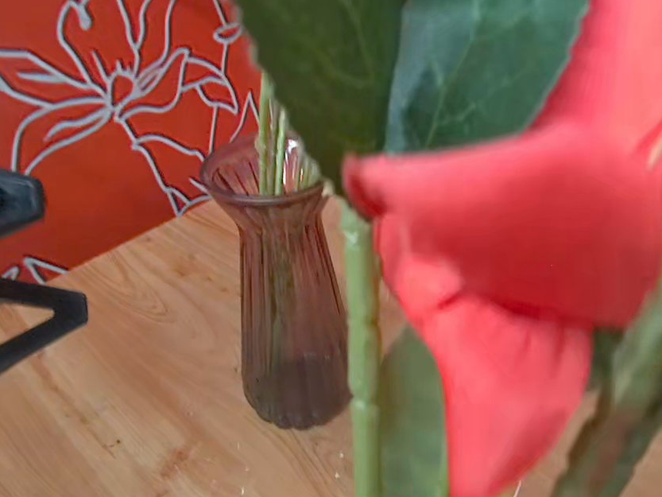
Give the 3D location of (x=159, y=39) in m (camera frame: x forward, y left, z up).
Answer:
(0.714, 0.215, 0.247)

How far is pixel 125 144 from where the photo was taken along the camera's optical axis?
2.388 ft

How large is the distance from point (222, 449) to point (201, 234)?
0.325 m

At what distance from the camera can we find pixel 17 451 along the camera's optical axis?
0.466 m

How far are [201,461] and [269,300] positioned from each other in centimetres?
15.1

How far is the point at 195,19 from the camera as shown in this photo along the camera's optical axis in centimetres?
74.1

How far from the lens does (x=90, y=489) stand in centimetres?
42.9

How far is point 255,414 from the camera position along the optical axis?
0.475 m

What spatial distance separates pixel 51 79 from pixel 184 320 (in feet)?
0.996

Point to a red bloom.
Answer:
(574, 215)

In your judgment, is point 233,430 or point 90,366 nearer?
point 233,430

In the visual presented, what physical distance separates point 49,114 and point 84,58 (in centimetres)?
7.3

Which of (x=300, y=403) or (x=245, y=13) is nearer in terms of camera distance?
(x=245, y=13)

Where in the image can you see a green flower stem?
(362, 355)

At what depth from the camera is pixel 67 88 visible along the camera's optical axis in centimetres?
65.9

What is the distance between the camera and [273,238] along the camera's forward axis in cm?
36.6

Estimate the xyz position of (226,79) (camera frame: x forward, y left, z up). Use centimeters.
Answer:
(80.2, 14.9, 22.6)

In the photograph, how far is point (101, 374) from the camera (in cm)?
52.8

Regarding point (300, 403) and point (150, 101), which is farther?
point (150, 101)
